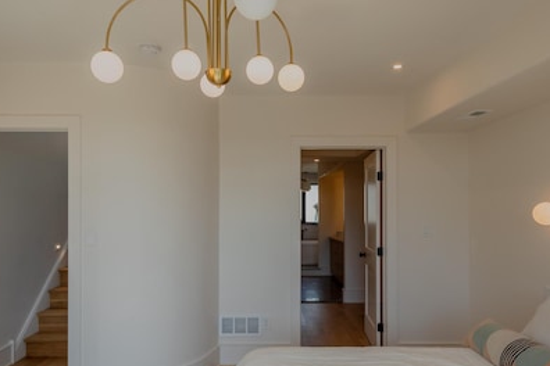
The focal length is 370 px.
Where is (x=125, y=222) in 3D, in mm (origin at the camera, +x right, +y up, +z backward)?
(-1129, -306, -2717)

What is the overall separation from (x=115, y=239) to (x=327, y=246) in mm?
6062

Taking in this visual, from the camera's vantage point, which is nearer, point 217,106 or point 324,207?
point 217,106

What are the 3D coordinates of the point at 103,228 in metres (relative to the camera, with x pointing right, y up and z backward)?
(-1.28, -0.34, -2.69)

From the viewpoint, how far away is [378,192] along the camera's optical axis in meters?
3.67

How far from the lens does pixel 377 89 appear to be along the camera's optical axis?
3390 millimetres

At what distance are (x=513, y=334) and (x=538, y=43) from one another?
5.02ft

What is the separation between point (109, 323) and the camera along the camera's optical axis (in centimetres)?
263

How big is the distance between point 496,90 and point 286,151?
1731 mm

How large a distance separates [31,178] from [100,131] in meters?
1.57

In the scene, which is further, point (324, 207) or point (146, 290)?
point (324, 207)

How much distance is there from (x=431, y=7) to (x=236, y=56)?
125 cm

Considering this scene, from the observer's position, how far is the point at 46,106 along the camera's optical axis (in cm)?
277

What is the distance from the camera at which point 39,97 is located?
278 centimetres

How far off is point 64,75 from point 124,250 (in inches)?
55.0

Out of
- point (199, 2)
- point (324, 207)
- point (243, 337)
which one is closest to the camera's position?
point (199, 2)

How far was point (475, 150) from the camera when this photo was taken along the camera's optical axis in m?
3.50

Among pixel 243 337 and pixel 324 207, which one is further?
pixel 324 207

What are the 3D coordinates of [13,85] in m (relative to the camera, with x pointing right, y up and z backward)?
(-1.99, 0.73, -2.78)

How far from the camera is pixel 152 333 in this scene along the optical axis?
2.72 meters

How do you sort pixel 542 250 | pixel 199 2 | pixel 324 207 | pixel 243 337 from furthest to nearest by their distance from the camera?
pixel 324 207, pixel 243 337, pixel 542 250, pixel 199 2

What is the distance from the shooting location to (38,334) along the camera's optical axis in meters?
3.48

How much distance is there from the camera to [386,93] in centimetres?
351
